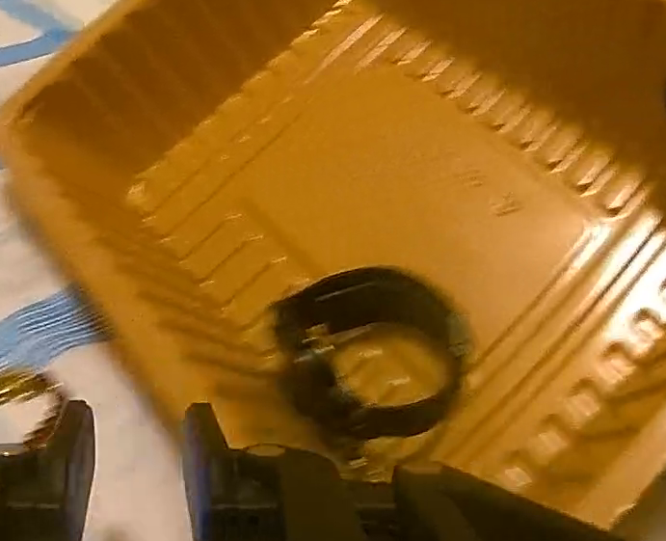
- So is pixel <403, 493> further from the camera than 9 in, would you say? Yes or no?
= No
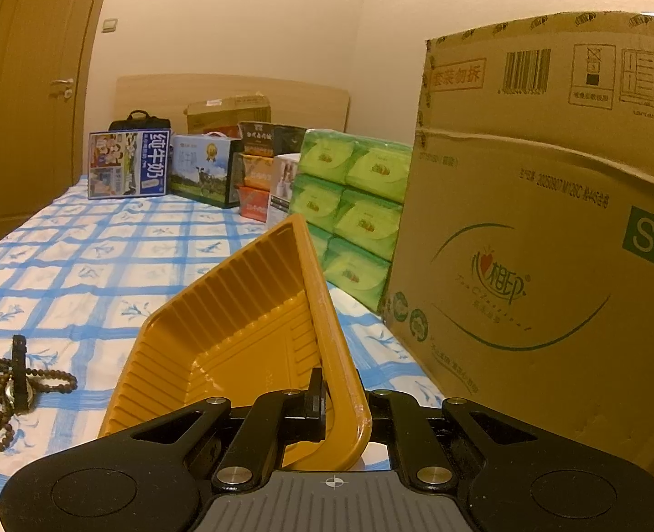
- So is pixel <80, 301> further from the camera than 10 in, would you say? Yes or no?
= Yes
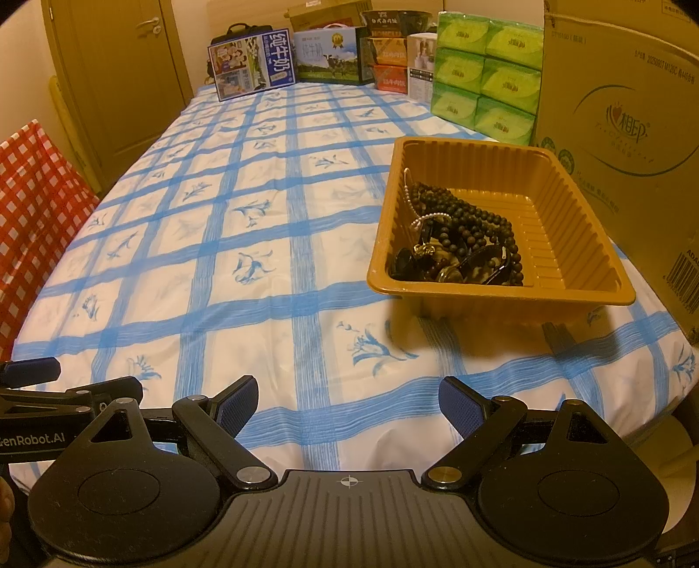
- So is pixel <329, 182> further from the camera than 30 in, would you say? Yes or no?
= No
